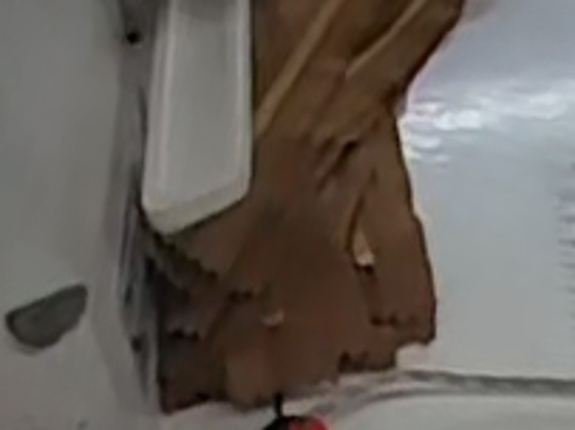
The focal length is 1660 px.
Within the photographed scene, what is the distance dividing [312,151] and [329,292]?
2.29 inches

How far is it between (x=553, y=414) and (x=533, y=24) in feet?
0.601

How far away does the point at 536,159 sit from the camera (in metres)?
0.462

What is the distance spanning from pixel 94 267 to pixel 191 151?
3.4cm

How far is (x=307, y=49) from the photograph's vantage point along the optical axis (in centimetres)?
48.0

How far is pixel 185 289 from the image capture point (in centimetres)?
41.7

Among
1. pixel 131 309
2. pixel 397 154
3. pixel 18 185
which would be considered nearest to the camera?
pixel 18 185

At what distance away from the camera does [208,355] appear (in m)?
0.405

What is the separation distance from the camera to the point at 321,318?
40.4 centimetres

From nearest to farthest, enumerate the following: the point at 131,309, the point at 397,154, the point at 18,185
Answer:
the point at 18,185 → the point at 131,309 → the point at 397,154

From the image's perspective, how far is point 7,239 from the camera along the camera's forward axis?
0.330 metres

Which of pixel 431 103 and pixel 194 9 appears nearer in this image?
pixel 194 9

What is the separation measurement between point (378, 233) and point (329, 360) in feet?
0.140

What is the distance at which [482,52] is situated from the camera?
51.5 centimetres

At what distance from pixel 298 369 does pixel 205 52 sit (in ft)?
0.258

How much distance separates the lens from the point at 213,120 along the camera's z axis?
376mm

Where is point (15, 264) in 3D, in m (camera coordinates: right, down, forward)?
(-0.055, 0.010, 0.334)

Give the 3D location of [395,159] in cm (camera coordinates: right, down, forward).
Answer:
(3.0, -1.5, 46.9)

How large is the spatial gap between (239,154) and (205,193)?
1.2 centimetres

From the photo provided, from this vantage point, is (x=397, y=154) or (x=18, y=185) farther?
(x=397, y=154)

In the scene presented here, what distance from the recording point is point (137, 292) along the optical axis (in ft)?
1.301

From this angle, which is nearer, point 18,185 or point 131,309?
point 18,185

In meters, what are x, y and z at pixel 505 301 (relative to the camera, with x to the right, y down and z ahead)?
(0.054, 0.022, 0.416)
